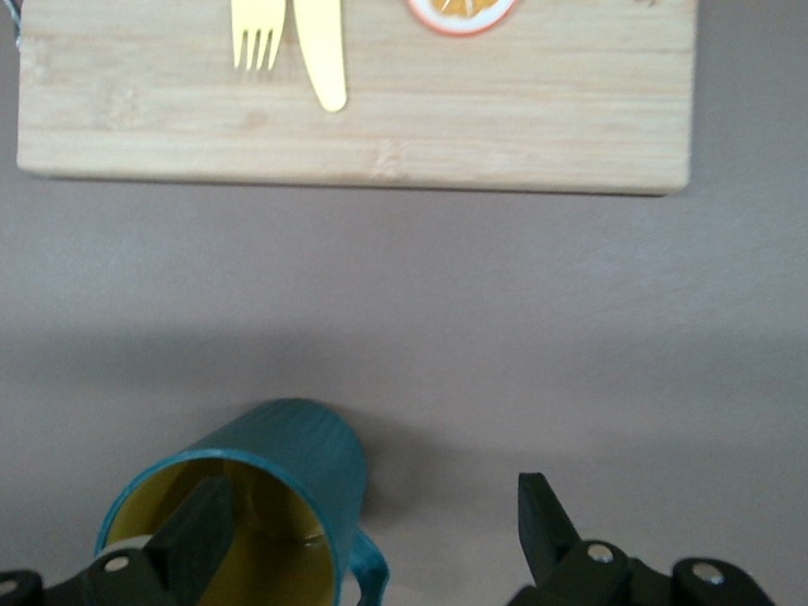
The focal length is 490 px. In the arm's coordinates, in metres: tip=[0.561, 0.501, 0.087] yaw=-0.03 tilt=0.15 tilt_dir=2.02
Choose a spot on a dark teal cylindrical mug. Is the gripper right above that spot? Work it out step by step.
Dark teal cylindrical mug: pixel (291, 457)
Where the gripper would land: (395, 425)
Gap right in the image ≈ -0.030 m
Gap up in the image ≈ 0.006 m, after correcting for the viewing angle (in raw pixels, the point is below the landing spot)
Image right, in the arm's axes = (cos(yaw), sin(yaw)) = (cos(-0.03), sin(-0.03)) = (1.000, -0.030)
Image up, in the arm's axes = (-sin(yaw), cos(yaw)) = (0.030, 1.000)
Move = gap right × image right + gap up × image up = -0.030 × (1.000, -0.030) + 0.006 × (0.030, 1.000) = (-0.030, 0.007) m
Target = tip + move = (0.561, 0.501) + (-0.030, 0.007) = (0.531, 0.508) m
Distance to move = √((-0.030)² + 0.007²) = 0.031 m
Lined up (within 0.02 m)? 0.031 ≥ 0.02, so no
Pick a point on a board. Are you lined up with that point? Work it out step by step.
Board: pixel (568, 97)
Where the gripper would land: (395, 425)
Gap right in the image ≈ 0.084 m
Gap up in the image ≈ 0.157 m
Image right, in the arm's axes = (cos(yaw), sin(yaw)) = (cos(-0.03), sin(-0.03)) = (1.000, -0.030)
Image up, in the arm's axes = (-sin(yaw), cos(yaw)) = (0.030, 1.000)
Move = gap right × image right + gap up × image up = 0.084 × (1.000, -0.030) + 0.157 × (0.030, 1.000) = (0.089, 0.154) m
Target = tip + move = (0.561, 0.501) + (0.089, 0.154) = (0.650, 0.655) m
Distance to move = √(0.089² + 0.154²) = 0.178 m
Lined up (within 0.02 m)? 0.178 ≥ 0.02, so no
